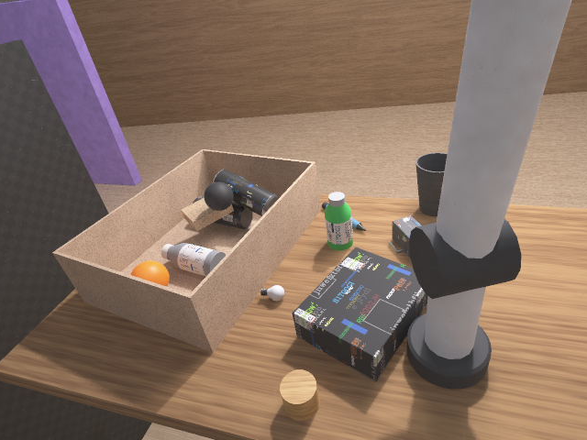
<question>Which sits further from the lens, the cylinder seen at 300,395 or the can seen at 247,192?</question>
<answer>The can.</answer>
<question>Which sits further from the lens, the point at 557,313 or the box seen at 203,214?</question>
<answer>The box seen at 203,214.</answer>
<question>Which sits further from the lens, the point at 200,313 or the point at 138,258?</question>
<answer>The point at 138,258.</answer>
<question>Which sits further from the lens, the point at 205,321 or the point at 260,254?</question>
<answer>The point at 260,254.</answer>
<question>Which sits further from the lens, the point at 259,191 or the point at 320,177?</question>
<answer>The point at 320,177.</answer>
